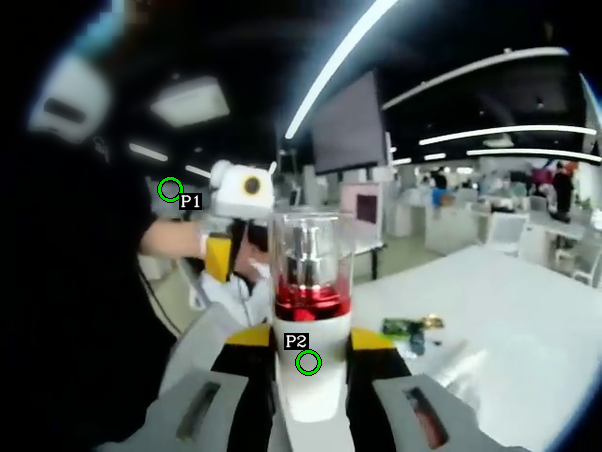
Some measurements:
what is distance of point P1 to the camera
~3647mm
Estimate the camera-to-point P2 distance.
~83mm
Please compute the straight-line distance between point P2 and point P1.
~4950mm
